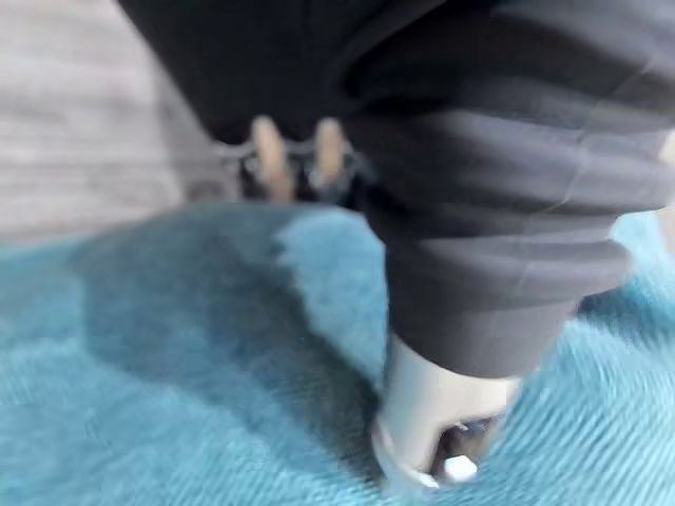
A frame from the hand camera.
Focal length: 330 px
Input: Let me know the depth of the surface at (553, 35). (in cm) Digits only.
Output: 6.8
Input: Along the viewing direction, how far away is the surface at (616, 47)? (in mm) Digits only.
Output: 67
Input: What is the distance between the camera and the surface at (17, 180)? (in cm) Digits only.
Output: 44.5
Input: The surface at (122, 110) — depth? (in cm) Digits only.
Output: 54.7
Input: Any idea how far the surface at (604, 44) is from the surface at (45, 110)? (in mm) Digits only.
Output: 650
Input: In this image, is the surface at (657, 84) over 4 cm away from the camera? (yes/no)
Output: Yes
